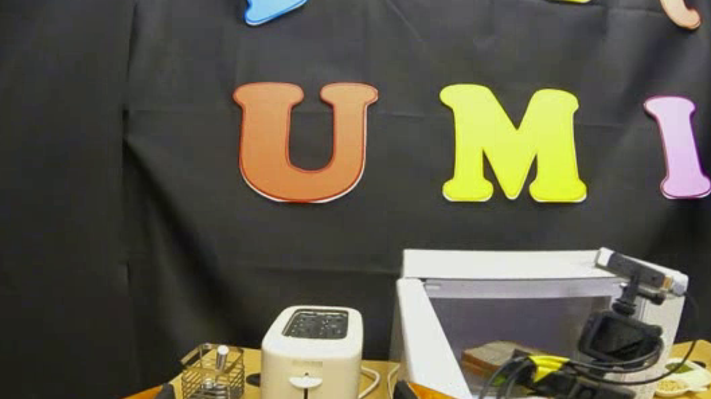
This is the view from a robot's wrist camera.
3D dist the spot at (391,297) to the spot at (139,251): 53.1 centimetres.
the spot at (608,159)–the spot at (211,196) distance: 88.1 centimetres.
the spot at (211,196) camera range: 83.4 centimetres.
the spot at (203,67) z distance from camera: 86.3 centimetres.
